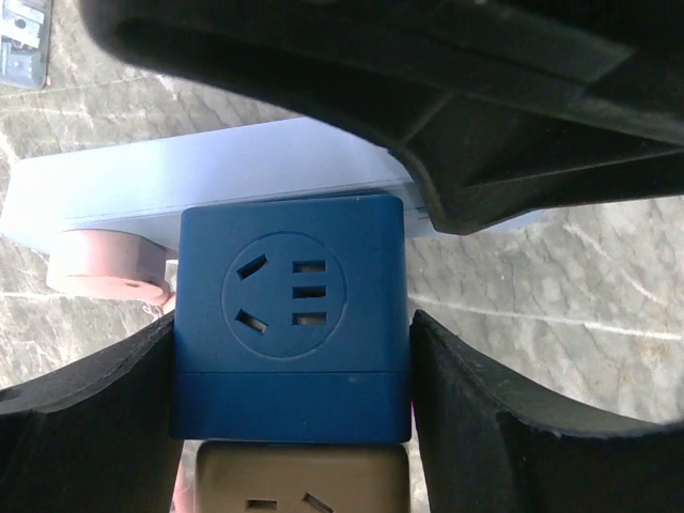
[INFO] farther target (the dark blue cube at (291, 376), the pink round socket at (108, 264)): The pink round socket
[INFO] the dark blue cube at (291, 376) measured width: 5.7 cm
